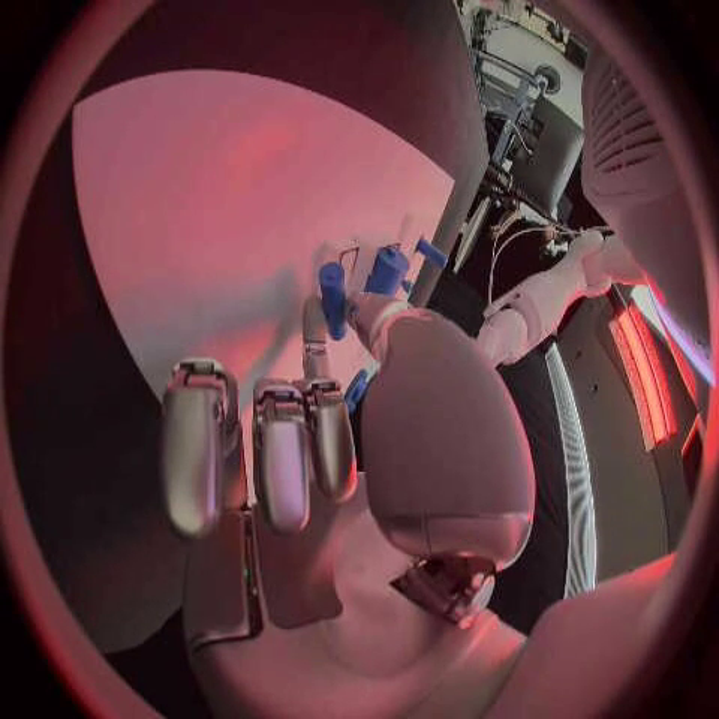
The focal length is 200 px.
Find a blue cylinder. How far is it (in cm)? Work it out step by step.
Location: (390, 268)
Opposite edges: (373, 267), (403, 278)
Size in the image = sqrt((403 - 373)**2 + (278 - 267)**2) = 32 px
Real size ~ 2.4 cm
Depth = focal length * real size / size in the image = 200 * 2.4 / 32 = 15.0 cm
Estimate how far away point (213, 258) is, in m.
0.066
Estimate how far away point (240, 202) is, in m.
0.063
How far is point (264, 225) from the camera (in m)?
0.078
